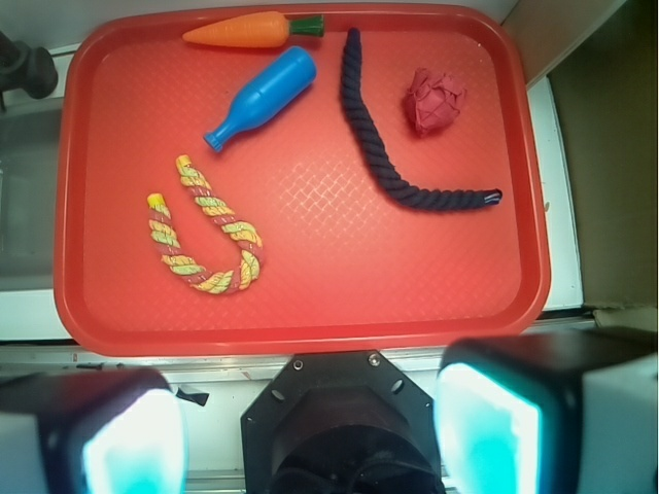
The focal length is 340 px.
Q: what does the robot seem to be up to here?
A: it looks like it's getting ready to pick up small objects from a work surface.
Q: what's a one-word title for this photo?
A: assortment
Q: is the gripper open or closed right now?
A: the gripper is open, with its two fingers spread wide apart.
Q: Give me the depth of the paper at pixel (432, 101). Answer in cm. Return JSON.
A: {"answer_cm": 28.4}
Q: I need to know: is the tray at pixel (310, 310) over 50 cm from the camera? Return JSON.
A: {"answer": false}
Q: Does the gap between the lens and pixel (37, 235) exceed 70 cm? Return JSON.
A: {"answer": false}
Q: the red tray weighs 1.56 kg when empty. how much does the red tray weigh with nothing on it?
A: the empty red tray weighs 1.56 kg.
